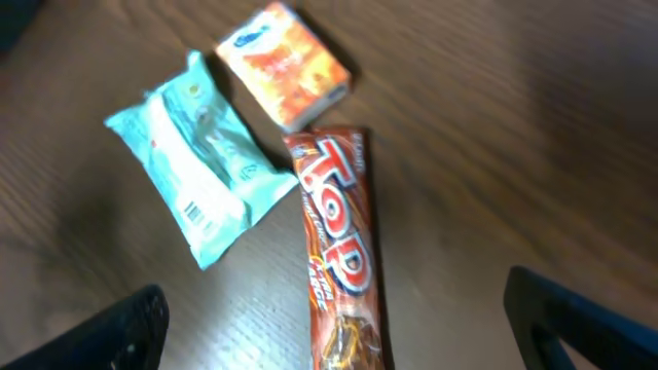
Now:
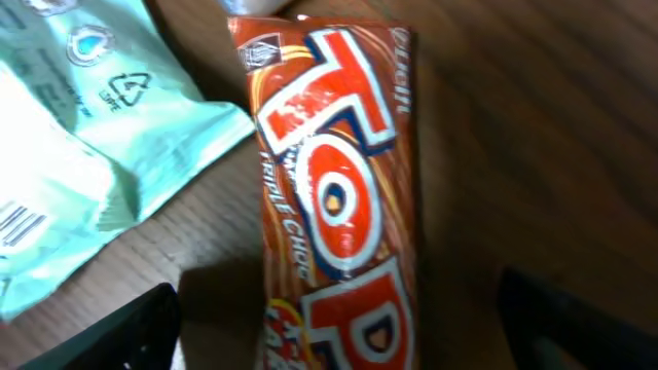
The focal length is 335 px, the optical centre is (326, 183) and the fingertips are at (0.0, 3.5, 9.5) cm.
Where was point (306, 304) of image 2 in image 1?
[324, 255]
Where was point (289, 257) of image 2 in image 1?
[316, 237]
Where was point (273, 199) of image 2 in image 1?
[308, 212]
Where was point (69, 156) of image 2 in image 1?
[229, 200]
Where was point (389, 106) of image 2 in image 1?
[352, 170]
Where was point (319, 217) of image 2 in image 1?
[326, 217]
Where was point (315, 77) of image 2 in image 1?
[320, 161]
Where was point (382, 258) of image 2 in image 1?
[351, 232]
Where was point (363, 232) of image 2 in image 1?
[342, 222]
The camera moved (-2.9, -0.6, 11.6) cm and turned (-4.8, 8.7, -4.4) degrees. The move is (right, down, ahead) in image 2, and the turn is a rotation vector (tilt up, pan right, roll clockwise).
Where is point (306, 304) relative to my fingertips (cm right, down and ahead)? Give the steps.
Match in image 1: (324, 255)
Lens distortion: small
With the camera's turn undone = (324, 255) rotated by (4.8, -8.7, 4.4) degrees = (269, 225)
Shift in y = 225 − 304 = -79 px
Pixels from centre = 225 − 183 = 42 px
Depth = (focal length × move down − pixels from centre × move ahead) ÷ shift = (335 × (-0.6) − 42 × 11.6) ÷ (-79) = (-201 − 487.2) ÷ (-79) = -688.2 ÷ (-79) = 8.7 cm
Right of the camera = (x − centre x) × depth ÷ focal length = (306 − 326) × 8.7 ÷ 335 = -0.5 cm
Down from the camera = (y − centre y) × depth ÷ focal length = (304 − 183) × 8.7 ÷ 335 = 3.1 cm
Offset = (right, down, depth) − fingertips = (-0.5, 3.1, 8.7) − (0.0, 3.5, 9.5) = (-0.5, -0.4, -0.8) cm
Between the fingers? yes
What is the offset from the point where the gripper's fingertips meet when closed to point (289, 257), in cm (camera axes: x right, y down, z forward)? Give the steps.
Match in image 1: (316, 237)
Lens distortion: small
With the camera's turn undone = (316, 237) rotated by (4.8, -8.7, 4.4) degrees = (262, 206)
Shift in y = 206 − 257 = -51 px
Pixels from centre = 206 − 183 = 23 px
Depth = (focal length × move down − pixels from centre × move ahead) ÷ shift = (335 × (-0.6) − 23 × 11.6) ÷ (-51) = (-201 − 266.8) ÷ (-51) = -467.8 ÷ (-51) = 9.2 cm
Right of the camera = (x − centre x) × depth ÷ focal length = (289 − 326) × 9.2 ÷ 335 = -1.0 cm
Down from the camera = (y − centre y) × depth ÷ focal length = (257 − 183) × 9.2 ÷ 335 = 2.0 cm
Offset = (right, down, depth) − fingertips = (-1.0, 2.0, 9.2) − (0.0, 3.5, 9.5) = (-1.0, -1.5, -0.3) cm
Between the fingers? maybe
